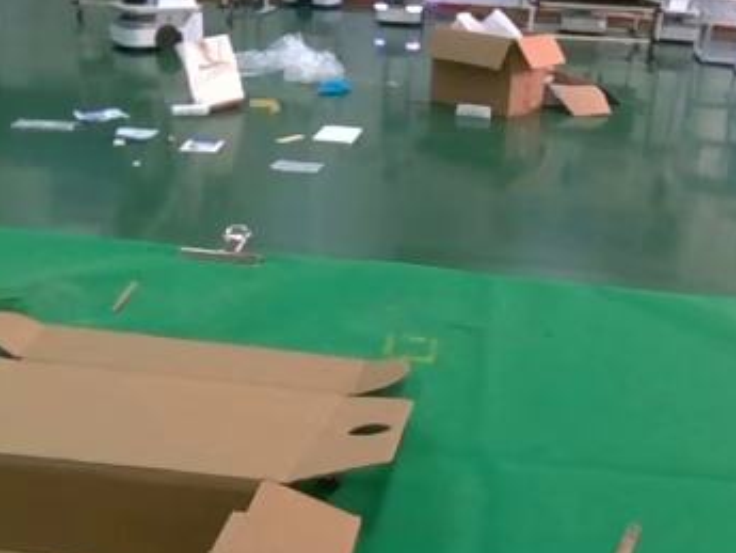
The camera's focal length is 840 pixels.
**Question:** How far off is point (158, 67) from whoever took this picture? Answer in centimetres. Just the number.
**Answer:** 481.6

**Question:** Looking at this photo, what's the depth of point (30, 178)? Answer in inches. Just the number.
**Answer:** 126.9

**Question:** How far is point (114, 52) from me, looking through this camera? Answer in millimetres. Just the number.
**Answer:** 5080

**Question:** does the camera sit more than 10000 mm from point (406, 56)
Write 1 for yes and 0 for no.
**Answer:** 0

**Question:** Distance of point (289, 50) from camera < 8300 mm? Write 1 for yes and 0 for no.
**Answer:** 1

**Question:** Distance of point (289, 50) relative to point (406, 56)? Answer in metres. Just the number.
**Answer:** 0.755

